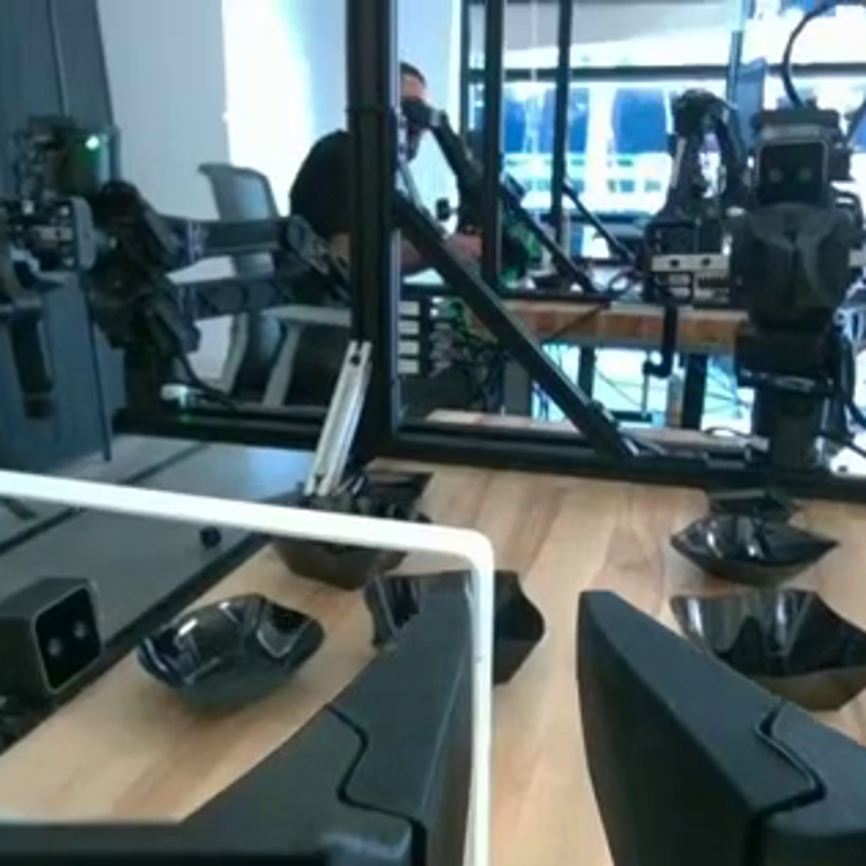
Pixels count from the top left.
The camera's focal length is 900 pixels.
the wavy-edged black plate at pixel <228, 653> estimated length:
8.4 cm
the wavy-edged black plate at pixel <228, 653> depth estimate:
43.4 cm
